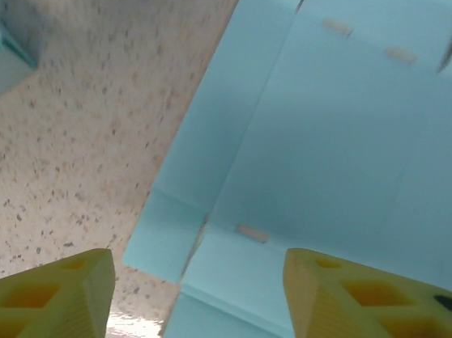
**How far is the flat sheet seen at (x=322, y=128) from the end of the gripper fingers in cm?**
That's about 14.0 cm.

